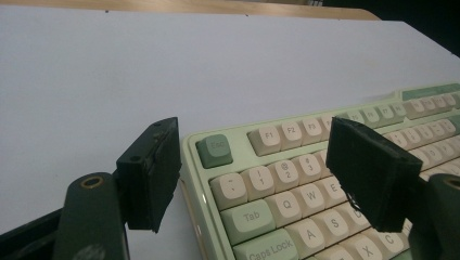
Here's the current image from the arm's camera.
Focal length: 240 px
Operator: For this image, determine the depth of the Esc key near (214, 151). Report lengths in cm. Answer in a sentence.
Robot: Looking through the camera, the Esc key near (214, 151) is about 14 cm away.
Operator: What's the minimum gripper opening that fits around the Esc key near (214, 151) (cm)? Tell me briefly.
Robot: The width of the Esc key near (214, 151) is 2 cm.
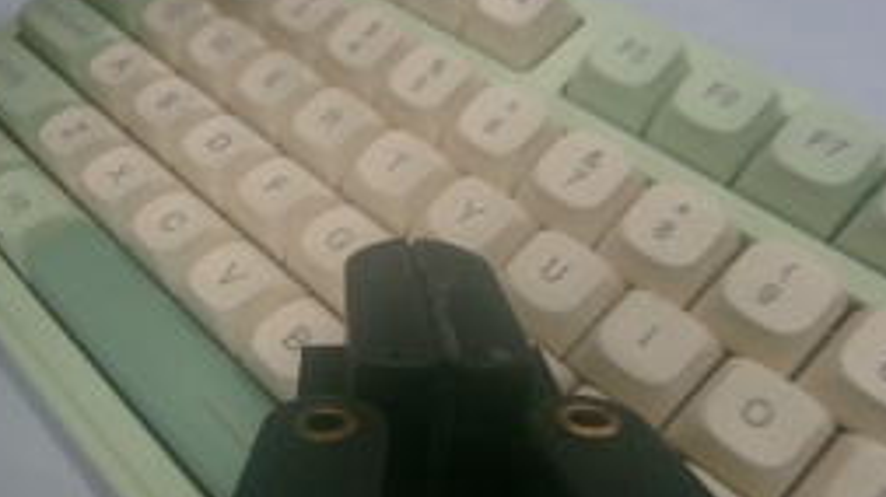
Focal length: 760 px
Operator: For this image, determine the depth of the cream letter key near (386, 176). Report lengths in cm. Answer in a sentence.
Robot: Looking through the camera, the cream letter key near (386, 176) is about 14 cm away.
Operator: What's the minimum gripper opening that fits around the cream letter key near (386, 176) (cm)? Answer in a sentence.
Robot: The width of the cream letter key near (386, 176) is 2 cm.
